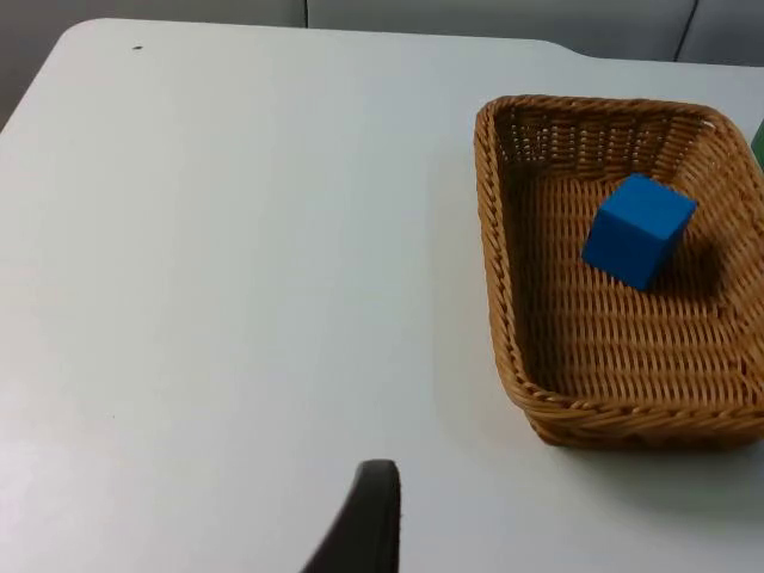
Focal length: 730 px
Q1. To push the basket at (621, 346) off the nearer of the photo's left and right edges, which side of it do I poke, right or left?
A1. left

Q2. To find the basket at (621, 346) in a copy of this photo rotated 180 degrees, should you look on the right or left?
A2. left

